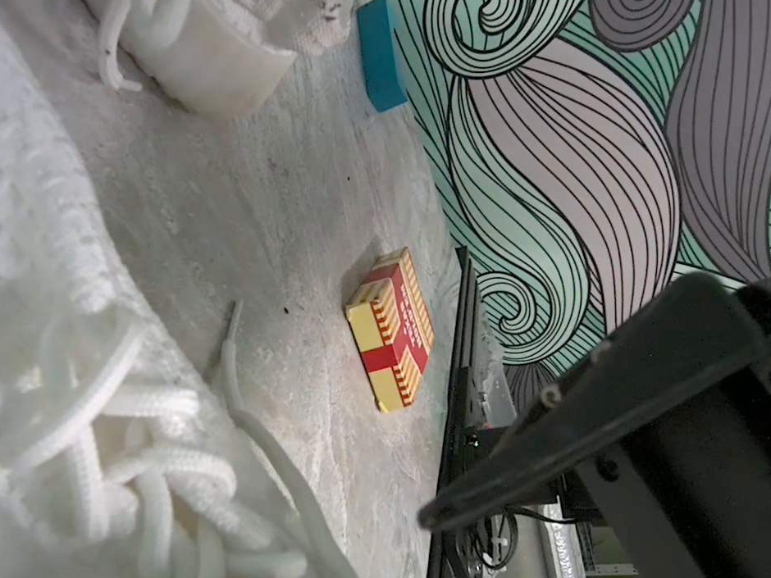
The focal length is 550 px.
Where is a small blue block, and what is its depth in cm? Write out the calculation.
Position in the image: (376, 29)
Opposite edges: (369, 1), (389, 109)
Apparent span = sqrt((389 - 369)**2 + (109 - 1)**2) = 110 px
Physical span ~ 8.3 cm
Distance from the camera = focal length * physical span / apparent span = 550 * 8.3 / 110 = 41.5 cm
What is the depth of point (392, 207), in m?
0.437
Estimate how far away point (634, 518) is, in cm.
15.1
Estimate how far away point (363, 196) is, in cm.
37.8
